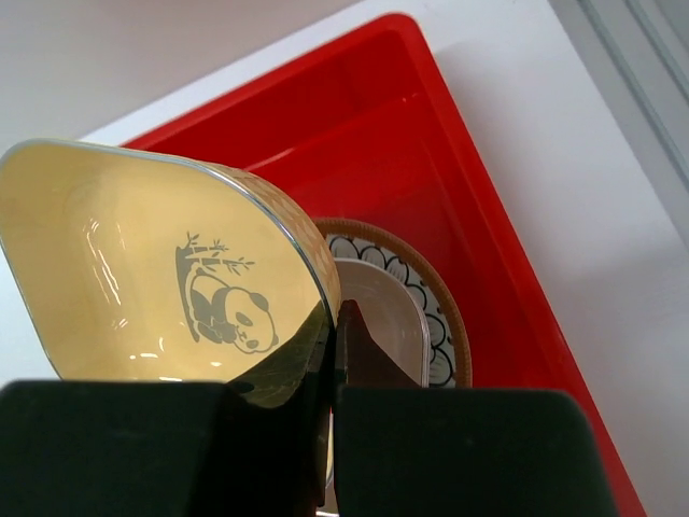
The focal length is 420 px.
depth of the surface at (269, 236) That's 0.16 metres.
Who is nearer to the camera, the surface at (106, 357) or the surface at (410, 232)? The surface at (106, 357) is closer to the camera.
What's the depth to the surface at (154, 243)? Approximately 0.18 metres.
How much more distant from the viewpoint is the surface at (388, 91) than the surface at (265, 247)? The surface at (388, 91) is farther by 0.17 metres.
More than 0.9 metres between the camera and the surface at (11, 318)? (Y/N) N.
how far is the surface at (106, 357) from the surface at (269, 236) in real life Around 0.10 metres.
